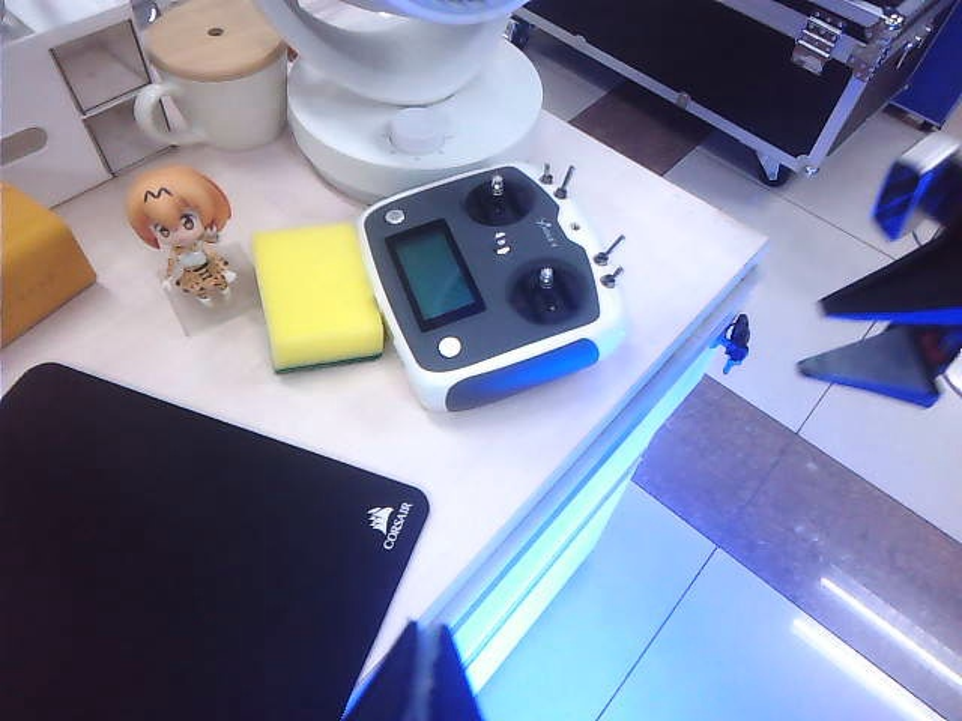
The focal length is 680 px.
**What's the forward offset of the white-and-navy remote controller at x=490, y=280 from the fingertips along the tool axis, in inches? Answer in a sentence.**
Counting only the direction the gripper points, the white-and-navy remote controller at x=490, y=280 is ahead of the jaw tips by 13.6 in.

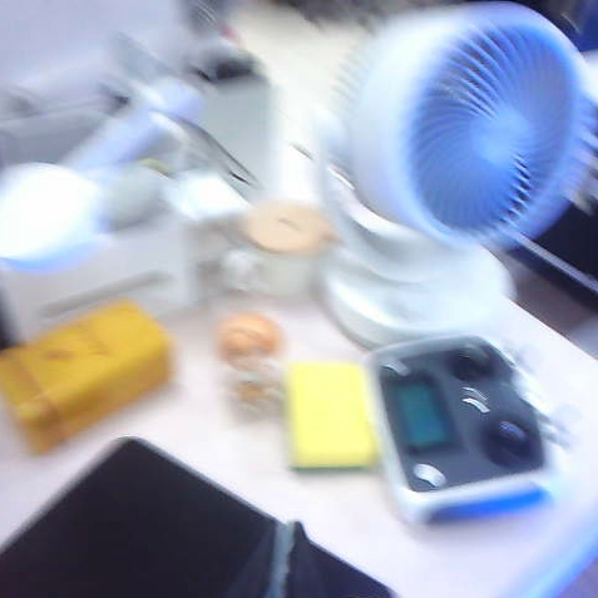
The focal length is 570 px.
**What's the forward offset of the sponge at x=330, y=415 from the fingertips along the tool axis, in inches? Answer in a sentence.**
Counting only the direction the gripper points, the sponge at x=330, y=415 is ahead of the jaw tips by 12.7 in.

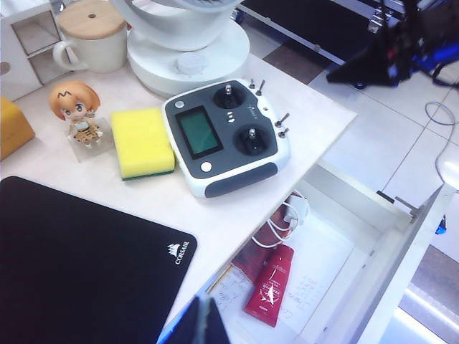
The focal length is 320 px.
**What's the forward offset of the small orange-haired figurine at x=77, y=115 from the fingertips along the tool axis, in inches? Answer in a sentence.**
Counting only the direction the gripper points, the small orange-haired figurine at x=77, y=115 is ahead of the jaw tips by 13.1 in.

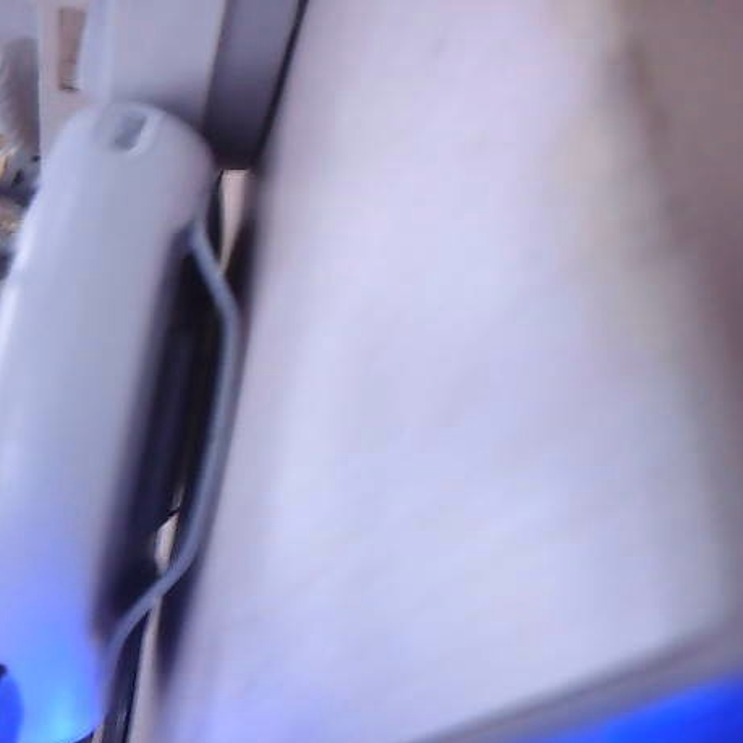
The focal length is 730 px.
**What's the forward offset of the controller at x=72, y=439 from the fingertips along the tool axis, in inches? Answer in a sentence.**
Counting only the direction the gripper points, the controller at x=72, y=439 is ahead of the jaw tips by 2.9 in.

